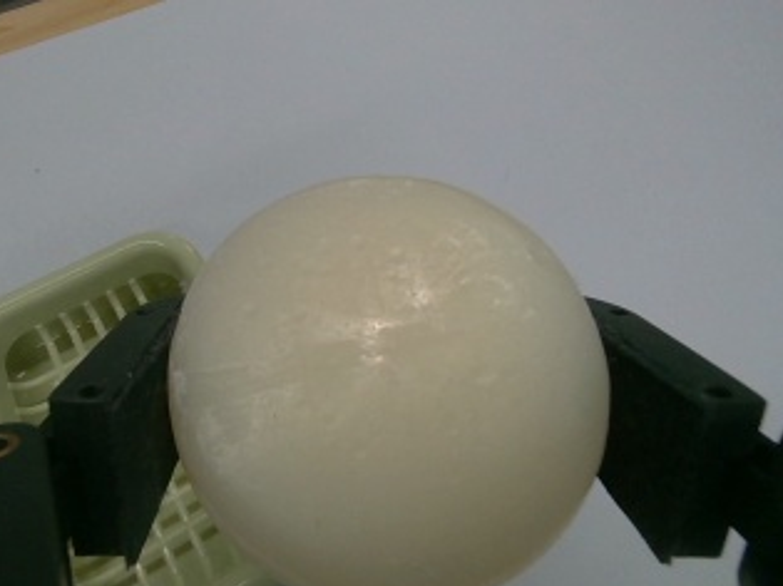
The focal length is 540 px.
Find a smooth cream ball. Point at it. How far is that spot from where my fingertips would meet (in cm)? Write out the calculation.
Where the fingertips would meet: pixel (361, 334), depth ≈ 11.4 cm
Smooth cream ball: pixel (391, 373), depth ≈ 6.9 cm
Ahead = object depth - fingertip depth = 6.9 - 11.4 = -4.5 cm
Right of the fingertips ≈ 0.0 cm
Down from the fingertips ≈ 0.2 cm
Distance = √(ahead² + right² + down²) = √((-4.5)² + 0.0² + 0.2²) = 4.5 cm
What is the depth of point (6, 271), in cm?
22.0
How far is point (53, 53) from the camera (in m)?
0.283
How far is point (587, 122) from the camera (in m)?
0.256
